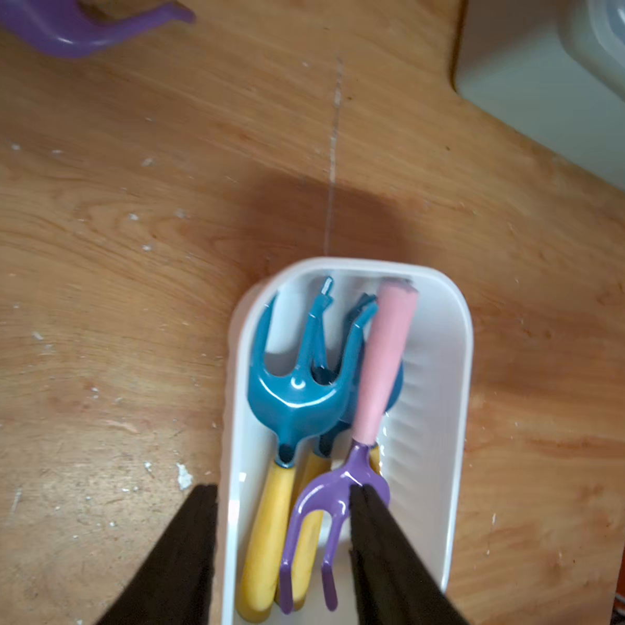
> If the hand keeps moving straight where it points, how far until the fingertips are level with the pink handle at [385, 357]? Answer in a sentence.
The gripper's remaining advance to be level with the pink handle at [385, 357] is 0.13 m.
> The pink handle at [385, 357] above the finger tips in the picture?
Yes.
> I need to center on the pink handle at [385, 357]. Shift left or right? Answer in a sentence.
To grasp the pink handle at [385, 357], the jaws have to slide right.
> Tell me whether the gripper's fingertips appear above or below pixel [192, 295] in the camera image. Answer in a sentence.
The gripper's fingertips appear below pixel [192, 295] in the camera image.
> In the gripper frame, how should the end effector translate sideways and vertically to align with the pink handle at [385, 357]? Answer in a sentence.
It's 0.07 m right and 0.05 m down in the gripper's frame.
